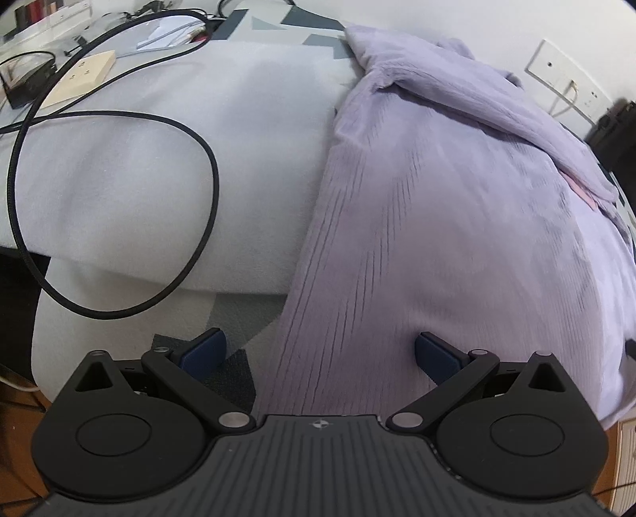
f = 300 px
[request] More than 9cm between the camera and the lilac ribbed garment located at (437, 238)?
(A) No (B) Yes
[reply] B
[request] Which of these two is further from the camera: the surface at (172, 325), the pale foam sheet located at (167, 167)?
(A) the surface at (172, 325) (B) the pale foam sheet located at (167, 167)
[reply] B
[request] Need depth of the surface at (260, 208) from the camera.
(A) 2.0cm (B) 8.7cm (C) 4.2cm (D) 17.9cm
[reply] D
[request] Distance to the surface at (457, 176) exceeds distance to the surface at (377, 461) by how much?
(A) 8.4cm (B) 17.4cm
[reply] B
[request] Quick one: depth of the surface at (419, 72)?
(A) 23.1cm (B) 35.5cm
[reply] A
